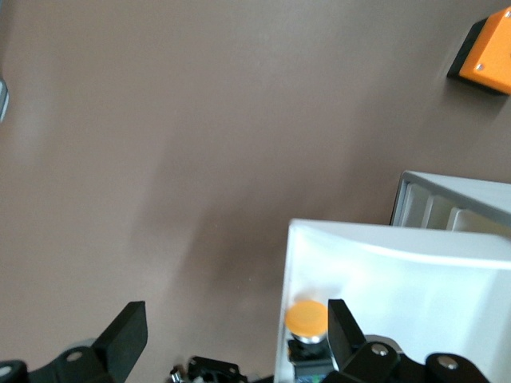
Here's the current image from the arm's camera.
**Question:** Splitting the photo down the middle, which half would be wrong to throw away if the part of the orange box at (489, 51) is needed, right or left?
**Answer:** right

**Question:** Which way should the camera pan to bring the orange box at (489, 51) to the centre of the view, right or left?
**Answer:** right

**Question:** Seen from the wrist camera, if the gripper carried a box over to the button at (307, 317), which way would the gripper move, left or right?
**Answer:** right

